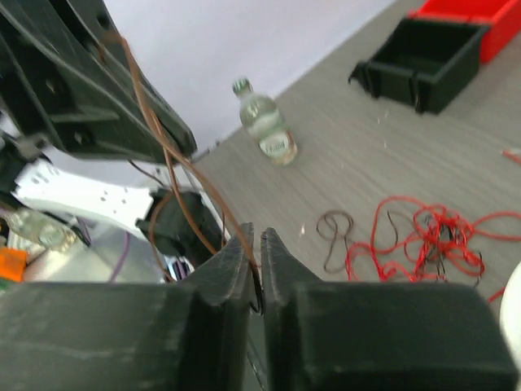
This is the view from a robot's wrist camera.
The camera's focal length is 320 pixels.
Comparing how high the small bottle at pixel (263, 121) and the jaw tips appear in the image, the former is higher.
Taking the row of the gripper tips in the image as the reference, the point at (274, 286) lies below it.
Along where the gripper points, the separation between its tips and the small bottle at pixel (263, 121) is 33 cm.
